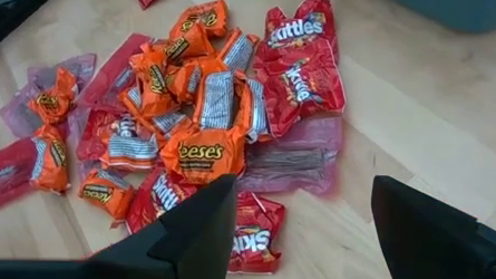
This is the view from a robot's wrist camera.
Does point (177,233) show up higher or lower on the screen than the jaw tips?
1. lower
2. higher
1
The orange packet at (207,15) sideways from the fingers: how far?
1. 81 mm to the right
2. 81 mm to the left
2
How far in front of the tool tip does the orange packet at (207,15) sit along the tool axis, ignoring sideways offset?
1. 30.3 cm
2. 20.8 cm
1
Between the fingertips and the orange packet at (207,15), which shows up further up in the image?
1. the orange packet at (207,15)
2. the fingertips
1
